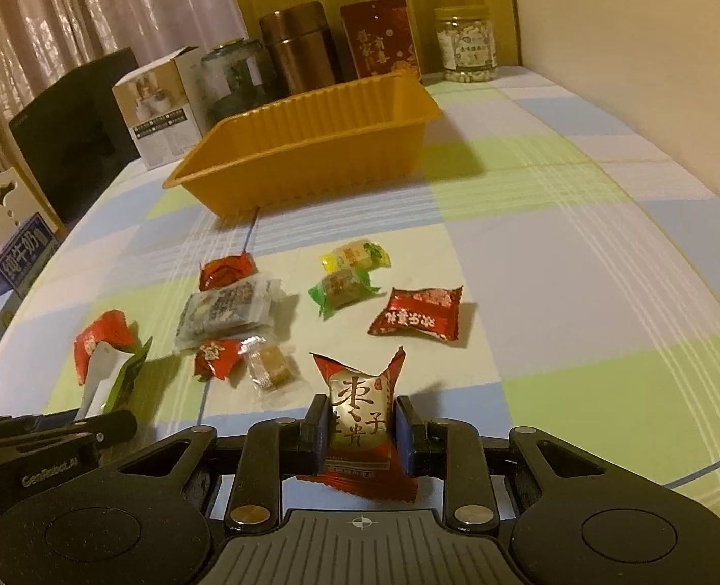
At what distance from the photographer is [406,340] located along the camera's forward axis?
21.3 centimetres

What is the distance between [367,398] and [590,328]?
14.2cm

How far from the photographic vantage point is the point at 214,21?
3.735ft

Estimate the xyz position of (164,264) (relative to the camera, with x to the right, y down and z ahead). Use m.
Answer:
(-0.194, -0.030, 0.344)

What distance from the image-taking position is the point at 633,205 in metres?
0.26

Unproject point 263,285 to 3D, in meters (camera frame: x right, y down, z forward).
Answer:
(-0.063, -0.005, 0.244)

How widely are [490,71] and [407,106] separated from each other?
0.28 m

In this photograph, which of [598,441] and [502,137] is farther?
[502,137]

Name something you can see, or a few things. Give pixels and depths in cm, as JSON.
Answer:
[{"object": "red-and-silver candy", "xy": [360, 409], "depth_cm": 12.7}]

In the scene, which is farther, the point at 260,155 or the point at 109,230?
the point at 109,230

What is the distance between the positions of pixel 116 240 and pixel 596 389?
0.52 m

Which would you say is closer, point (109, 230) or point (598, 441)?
point (598, 441)

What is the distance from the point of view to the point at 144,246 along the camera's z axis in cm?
38.5

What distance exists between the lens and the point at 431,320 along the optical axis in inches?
8.04

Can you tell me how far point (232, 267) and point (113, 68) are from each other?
2.932 ft

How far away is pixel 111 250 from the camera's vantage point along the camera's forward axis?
404 millimetres

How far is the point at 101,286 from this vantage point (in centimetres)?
34.9

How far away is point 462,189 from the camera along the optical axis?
0.32 m
